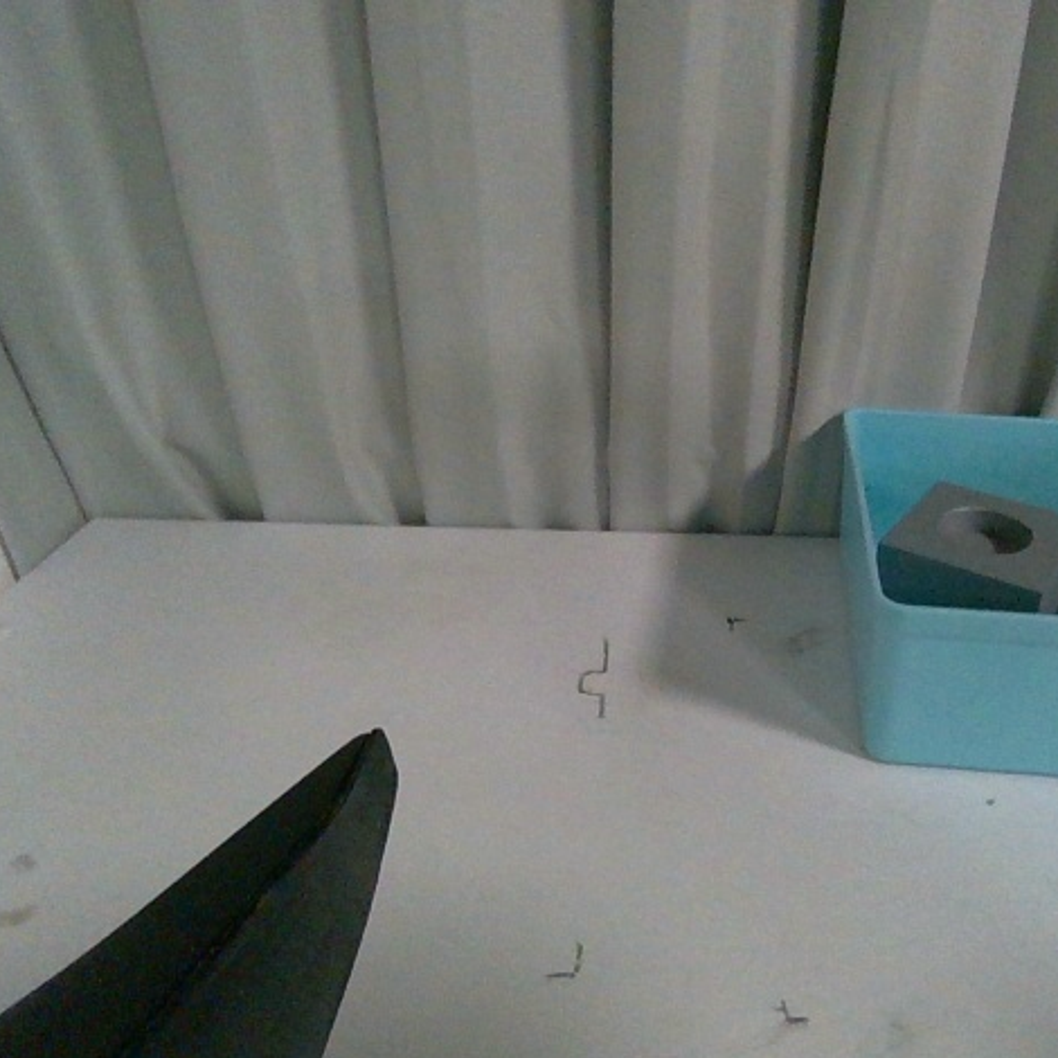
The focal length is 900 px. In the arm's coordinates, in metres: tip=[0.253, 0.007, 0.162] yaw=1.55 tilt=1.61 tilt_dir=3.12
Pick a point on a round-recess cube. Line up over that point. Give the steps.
Round-recess cube: at (980, 548)
Going straight down, the gripper lands: below the picture
Offset right in the picture ≈ 0.174 m
Offset up in the picture ≈ 0.355 m
Picture right, in the arm's axes = (cos(yaw), sin(yaw)) = (cos(1.55), sin(1.55)) = (0.021, 1.000)
Picture up, in the arm's axes = (-sin(yaw), cos(yaw)) = (-1.000, 0.021)
Move = offset right × picture right + offset up × picture up = 0.174 × (0.021, 1.000) + 0.355 × (-1.000, 0.021) = (-0.351, 0.181) m
Goal = tip + move = (0.253, 0.007) + (-0.351, 0.181) = (-0.098, 0.188) m
Distance to move = √((-0.351)² + 0.181²) = 0.395 m
Lined up before moving (within 0.02 m)? 0.395 ≥ 0.02, so no
